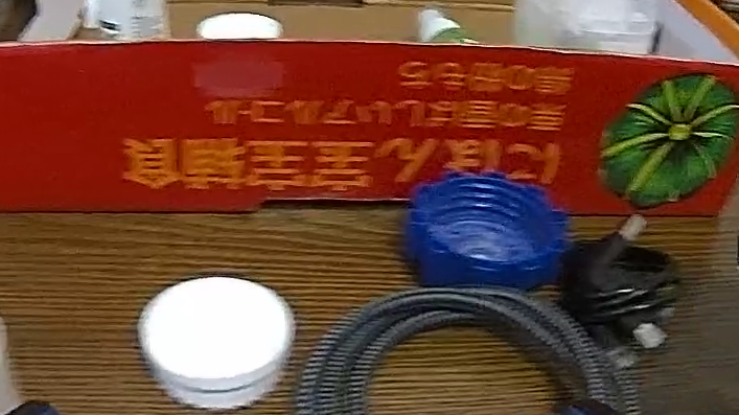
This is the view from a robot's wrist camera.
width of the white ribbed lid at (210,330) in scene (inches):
1.7
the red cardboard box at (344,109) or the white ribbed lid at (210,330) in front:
white ribbed lid
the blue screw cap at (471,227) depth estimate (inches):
10.4
